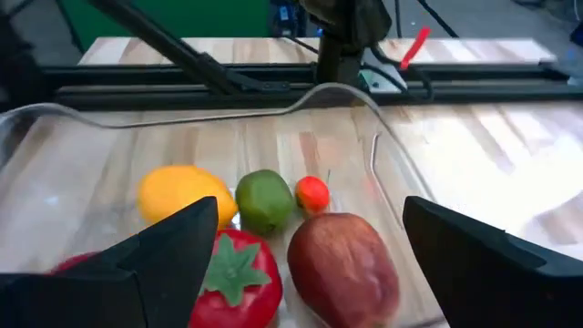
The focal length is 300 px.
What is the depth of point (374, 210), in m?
0.276
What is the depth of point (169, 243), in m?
0.071
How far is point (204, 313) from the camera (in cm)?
15.4
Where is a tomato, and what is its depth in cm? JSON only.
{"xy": [239, 277], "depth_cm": 16.2}
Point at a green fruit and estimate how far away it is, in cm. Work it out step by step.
Pixel: (264, 200)
Edges: (257, 170), (272, 231)
Apparent size = √((272 − 257)² + (231 − 170)²) = 63 px
Physical size ≈ 5.0 cm
Depth = focal length × physical size ÷ apparent size = 300 × 5.0 ÷ 63 = 23.8 cm
